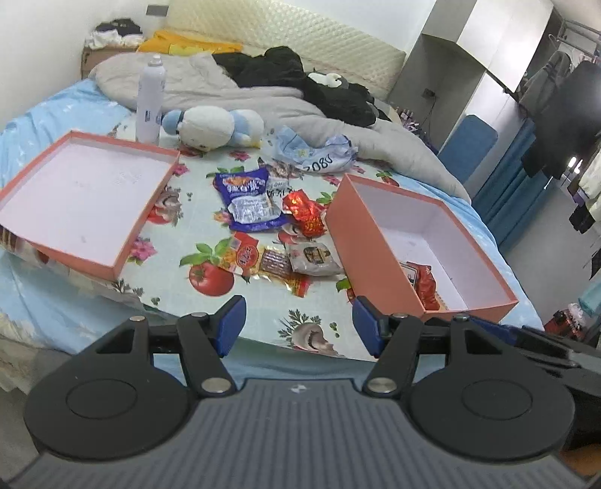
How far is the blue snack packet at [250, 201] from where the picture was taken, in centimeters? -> Approximately 52cm.
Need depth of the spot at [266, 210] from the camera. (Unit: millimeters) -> Approximately 514mm.
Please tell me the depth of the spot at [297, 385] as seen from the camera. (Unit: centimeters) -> Approximately 6cm.
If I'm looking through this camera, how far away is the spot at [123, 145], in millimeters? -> Approximately 514mm.
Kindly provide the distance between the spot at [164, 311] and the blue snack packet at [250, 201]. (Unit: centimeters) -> Approximately 27cm.
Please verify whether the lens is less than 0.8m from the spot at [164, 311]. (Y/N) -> Y.
